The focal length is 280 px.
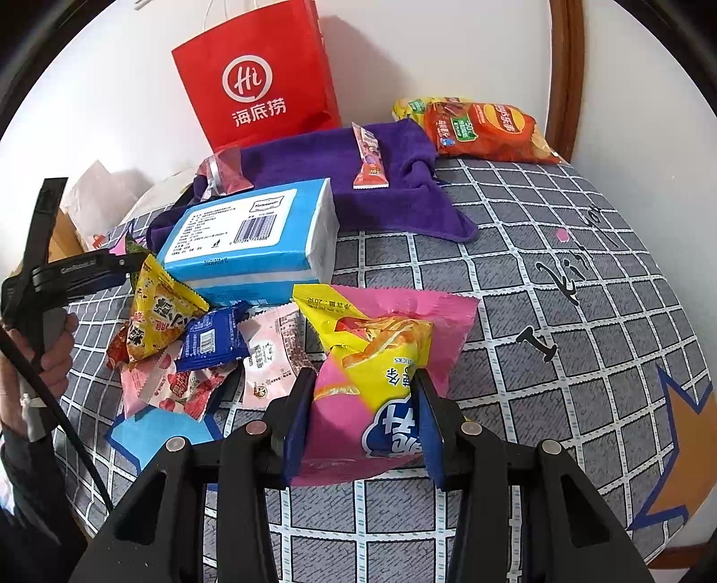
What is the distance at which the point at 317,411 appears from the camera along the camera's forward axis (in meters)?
0.093

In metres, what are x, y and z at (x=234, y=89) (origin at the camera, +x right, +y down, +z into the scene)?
(-0.202, -0.336, 0.296)

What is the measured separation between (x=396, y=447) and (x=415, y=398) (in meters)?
0.020

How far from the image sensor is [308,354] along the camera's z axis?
7.11 inches

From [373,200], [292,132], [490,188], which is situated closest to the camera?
[373,200]

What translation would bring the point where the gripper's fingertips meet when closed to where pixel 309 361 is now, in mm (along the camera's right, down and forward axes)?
(-36, 0, 42)

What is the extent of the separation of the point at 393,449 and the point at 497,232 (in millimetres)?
207

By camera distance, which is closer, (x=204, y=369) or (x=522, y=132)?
(x=204, y=369)

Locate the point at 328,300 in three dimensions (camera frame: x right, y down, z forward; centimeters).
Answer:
(-1.7, -0.2, 13.4)

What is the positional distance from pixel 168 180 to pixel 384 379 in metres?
0.682

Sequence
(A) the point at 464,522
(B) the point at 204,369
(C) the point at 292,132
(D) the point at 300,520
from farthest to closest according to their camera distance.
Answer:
(C) the point at 292,132 > (B) the point at 204,369 > (D) the point at 300,520 > (A) the point at 464,522

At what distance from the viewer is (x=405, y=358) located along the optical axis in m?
0.102

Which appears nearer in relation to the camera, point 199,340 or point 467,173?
point 199,340

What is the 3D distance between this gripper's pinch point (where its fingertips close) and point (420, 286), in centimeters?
9.7

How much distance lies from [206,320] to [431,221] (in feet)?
0.647

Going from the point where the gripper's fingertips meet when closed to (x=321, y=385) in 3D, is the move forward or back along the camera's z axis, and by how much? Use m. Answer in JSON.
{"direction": "back", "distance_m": 0.030}

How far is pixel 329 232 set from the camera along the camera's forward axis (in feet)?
0.688

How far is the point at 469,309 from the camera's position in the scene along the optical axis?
0.142 m

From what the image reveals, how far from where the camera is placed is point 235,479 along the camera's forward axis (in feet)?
0.171

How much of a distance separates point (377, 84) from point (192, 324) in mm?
508

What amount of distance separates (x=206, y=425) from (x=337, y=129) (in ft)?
1.313

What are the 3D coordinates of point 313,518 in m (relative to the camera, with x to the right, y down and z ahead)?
(-0.027, 0.116, 0.115)

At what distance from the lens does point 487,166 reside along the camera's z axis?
11.82 inches

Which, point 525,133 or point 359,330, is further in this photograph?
point 525,133

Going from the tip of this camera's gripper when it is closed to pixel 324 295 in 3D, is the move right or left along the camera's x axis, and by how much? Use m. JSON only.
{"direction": "left", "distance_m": 0.021}

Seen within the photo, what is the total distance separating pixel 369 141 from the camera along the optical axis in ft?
1.006

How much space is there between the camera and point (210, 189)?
0.319m
